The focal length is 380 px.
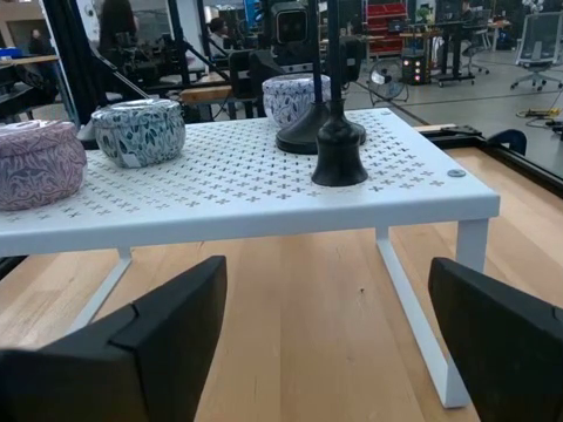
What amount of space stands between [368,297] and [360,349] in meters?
0.066

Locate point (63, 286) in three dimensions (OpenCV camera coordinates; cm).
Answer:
(-23.9, 8.3, 42.8)

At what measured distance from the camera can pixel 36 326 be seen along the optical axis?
1.211 ft

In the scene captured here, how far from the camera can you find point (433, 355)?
285 mm

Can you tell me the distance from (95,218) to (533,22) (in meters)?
6.156

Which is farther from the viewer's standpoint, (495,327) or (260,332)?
(260,332)

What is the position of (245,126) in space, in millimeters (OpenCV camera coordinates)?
(-34, -81, 365)

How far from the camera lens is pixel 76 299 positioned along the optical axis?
40.2 cm

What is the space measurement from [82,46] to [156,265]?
44.8 cm

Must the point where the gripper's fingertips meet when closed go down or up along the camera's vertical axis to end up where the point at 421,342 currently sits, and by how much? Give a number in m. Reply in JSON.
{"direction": "down", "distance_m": 0.087}

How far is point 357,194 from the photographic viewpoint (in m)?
0.192

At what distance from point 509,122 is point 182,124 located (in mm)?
4177

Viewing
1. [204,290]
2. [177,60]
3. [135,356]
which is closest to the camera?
[135,356]

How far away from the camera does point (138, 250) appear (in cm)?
48.5

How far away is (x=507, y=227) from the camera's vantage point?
1.424 feet

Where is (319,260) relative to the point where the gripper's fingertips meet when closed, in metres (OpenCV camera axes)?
(0.027, 0.037, 0.312)

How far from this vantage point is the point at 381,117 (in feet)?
1.116

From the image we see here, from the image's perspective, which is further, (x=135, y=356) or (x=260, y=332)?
(x=260, y=332)

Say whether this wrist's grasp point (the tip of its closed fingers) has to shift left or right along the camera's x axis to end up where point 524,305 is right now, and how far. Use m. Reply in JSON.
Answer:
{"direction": "right", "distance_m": 0.033}

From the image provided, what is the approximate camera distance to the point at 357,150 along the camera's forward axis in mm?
206

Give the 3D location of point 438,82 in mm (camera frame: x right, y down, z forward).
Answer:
(2207, -1809, 5230)

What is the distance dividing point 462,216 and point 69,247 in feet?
0.630

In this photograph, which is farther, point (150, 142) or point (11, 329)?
point (11, 329)

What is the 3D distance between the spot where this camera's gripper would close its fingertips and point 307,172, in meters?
0.125

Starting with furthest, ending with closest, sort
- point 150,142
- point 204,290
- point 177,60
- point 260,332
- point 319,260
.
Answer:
point 177,60 → point 319,260 → point 260,332 → point 150,142 → point 204,290

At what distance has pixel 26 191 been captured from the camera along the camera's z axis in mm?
209

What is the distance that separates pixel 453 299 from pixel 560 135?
4.028 m
